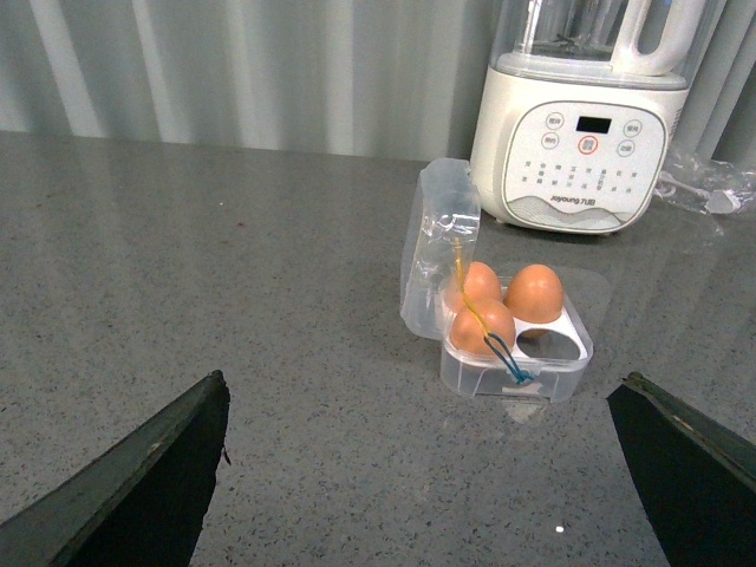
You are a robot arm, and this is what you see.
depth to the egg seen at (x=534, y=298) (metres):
0.338
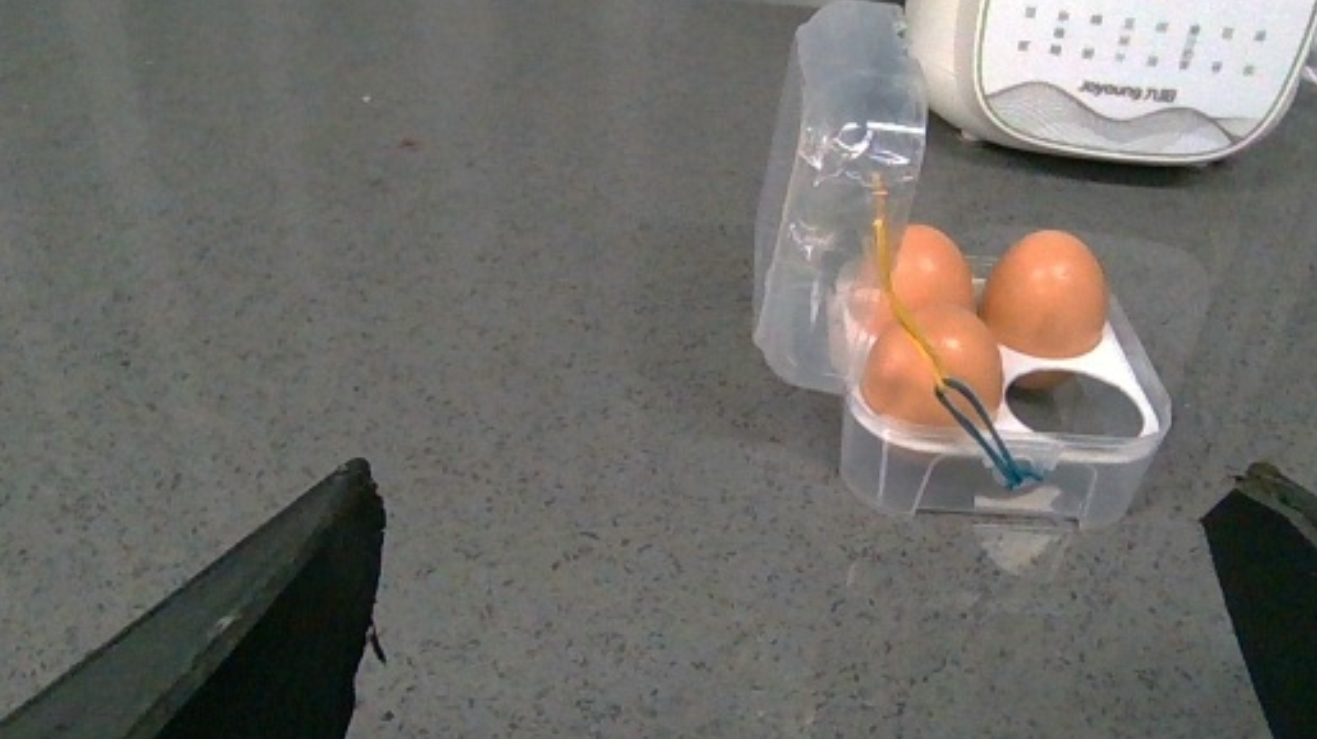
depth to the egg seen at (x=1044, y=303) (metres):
0.337
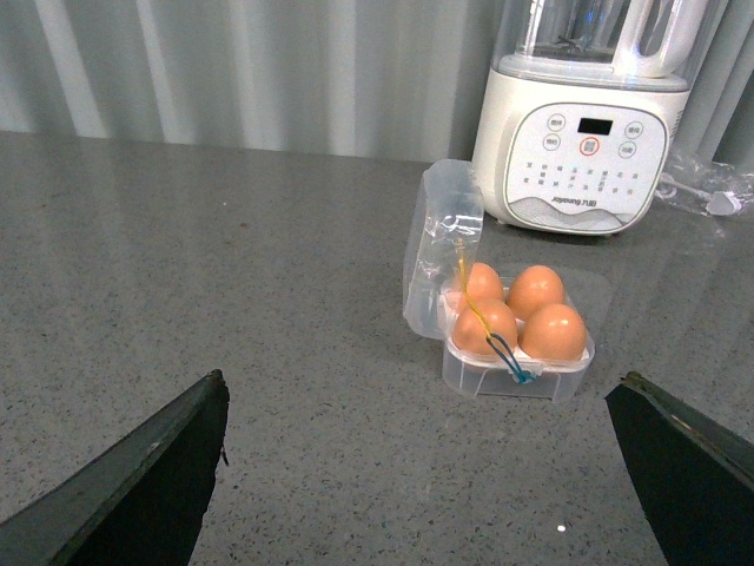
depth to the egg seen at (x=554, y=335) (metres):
0.300
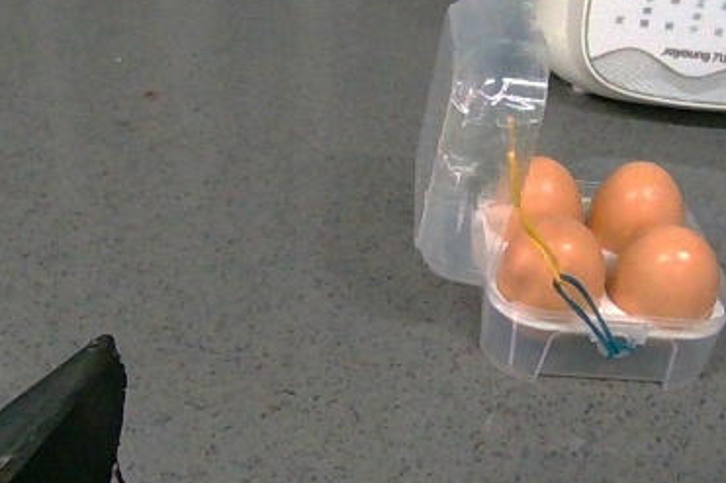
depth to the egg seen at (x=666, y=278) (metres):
0.299
